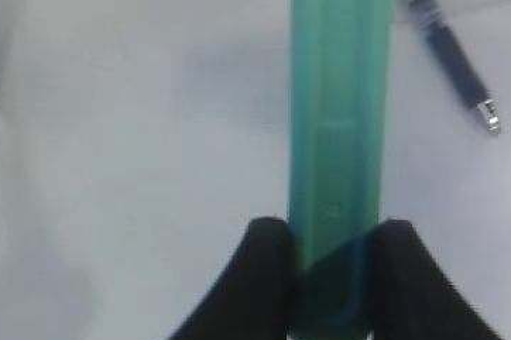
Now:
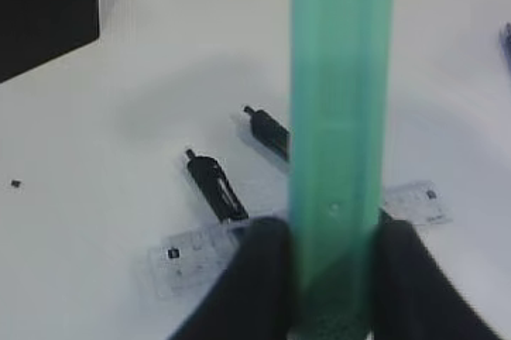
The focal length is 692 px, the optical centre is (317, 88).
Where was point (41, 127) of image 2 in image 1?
out of view
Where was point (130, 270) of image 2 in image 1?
[289, 8]
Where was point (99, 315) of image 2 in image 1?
[260, 53]
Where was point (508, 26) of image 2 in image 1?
out of view
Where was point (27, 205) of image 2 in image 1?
out of view
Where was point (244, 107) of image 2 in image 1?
out of view
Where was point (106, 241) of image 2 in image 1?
out of view
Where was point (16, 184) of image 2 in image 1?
out of view
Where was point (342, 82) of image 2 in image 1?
moved
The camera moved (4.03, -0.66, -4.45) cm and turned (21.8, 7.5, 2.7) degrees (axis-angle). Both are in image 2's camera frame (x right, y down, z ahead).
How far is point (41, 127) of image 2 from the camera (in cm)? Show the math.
Match in image 1: out of view, so can't triangulate
Estimated depth ≈ 39.3 cm
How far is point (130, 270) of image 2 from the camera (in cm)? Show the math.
Match in image 1: (289, 8)
Lens distortion: small
Corrected for the turn = (289, 8) rotated by (-21.8, -7.5, -2.7) degrees = (196, 281)
Parallax in x = 196 - 130 = 66 px
Pixels from centre = 196 - 317 = -121 px
Depth = (focal length * move right - pixels from centre * move ahead) / parallax = (692 * 4.03 - (-121) * (-4.45)) / 66 = (2788.76 - 538.45) / 66 = 2250.31 / 66 = 34.1 cm
